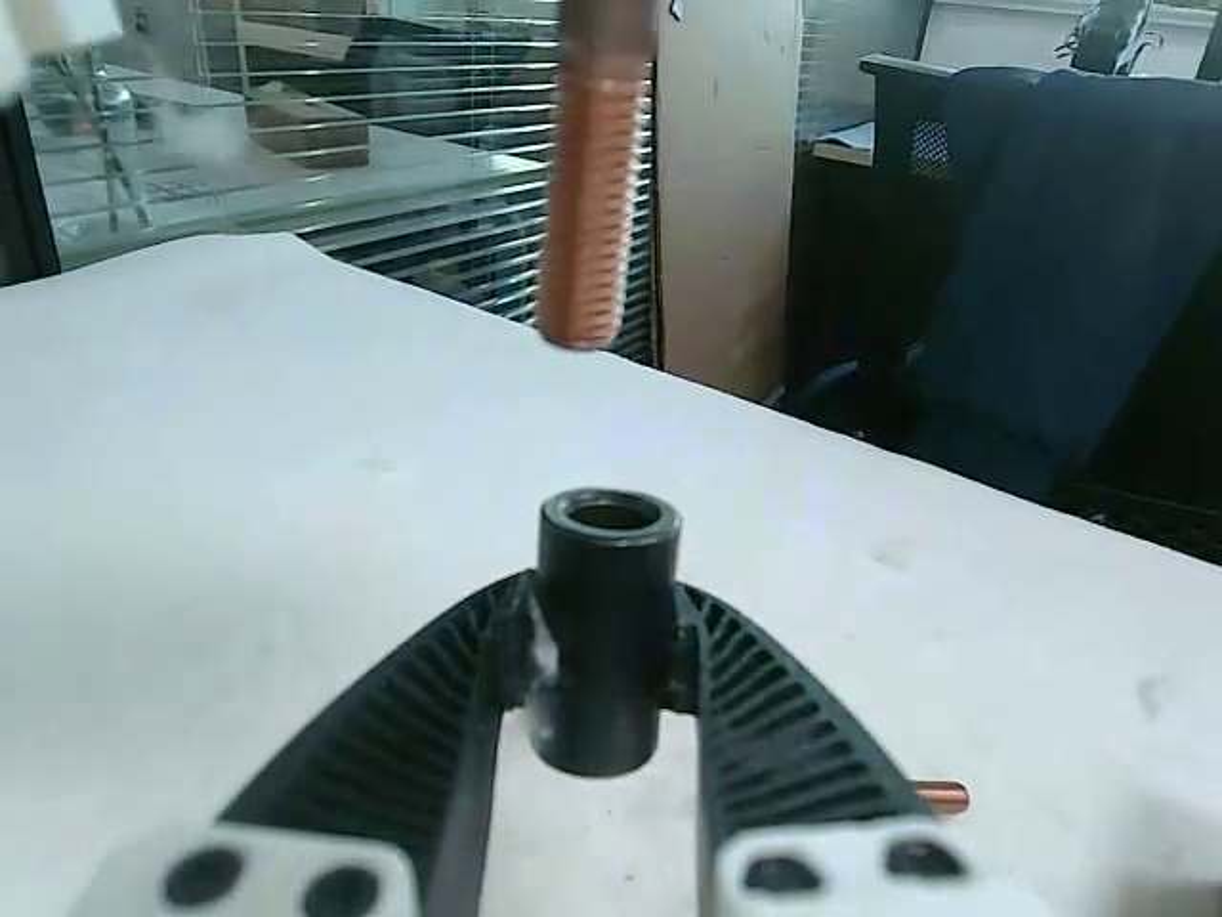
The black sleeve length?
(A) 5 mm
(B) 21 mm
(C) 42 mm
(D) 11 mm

C

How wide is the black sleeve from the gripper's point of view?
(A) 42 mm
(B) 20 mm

B

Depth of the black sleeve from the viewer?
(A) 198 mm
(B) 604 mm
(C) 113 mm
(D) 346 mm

C

